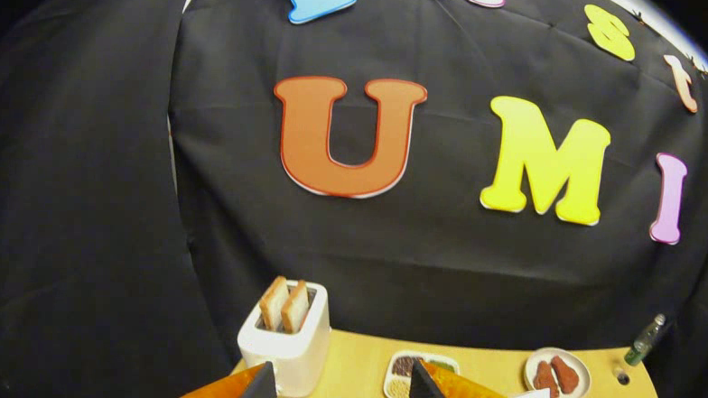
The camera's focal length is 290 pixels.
<question>Of the toaster seen at 285,338 and point 113,219, which lies nearer to the camera?</question>
<answer>the toaster seen at 285,338</answer>
<question>Estimate how far from the lens point 149,225 is. No need to be exact. Don't use digits.</question>
<answer>fifty-three centimetres</answer>
<question>Point 327,281 is further than point 523,148 by how much? No need to be exact. Don't use digits.</question>
<answer>eleven centimetres</answer>
<question>how far away is point 582,367 from the camera in this shot
No need to be exact. Don't use digits.</question>
<answer>forty centimetres</answer>
<question>Which one is more in the foreground, point 437,296 or point 392,357?</question>
<answer>point 392,357</answer>
